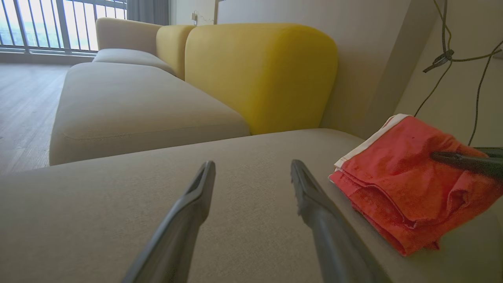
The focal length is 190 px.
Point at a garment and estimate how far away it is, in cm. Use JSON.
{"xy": [408, 184], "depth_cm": 23.7}
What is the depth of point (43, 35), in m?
2.49
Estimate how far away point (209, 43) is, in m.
1.04
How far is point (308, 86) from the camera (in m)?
0.70
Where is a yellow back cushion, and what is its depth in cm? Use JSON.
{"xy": [263, 70], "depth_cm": 67.8}
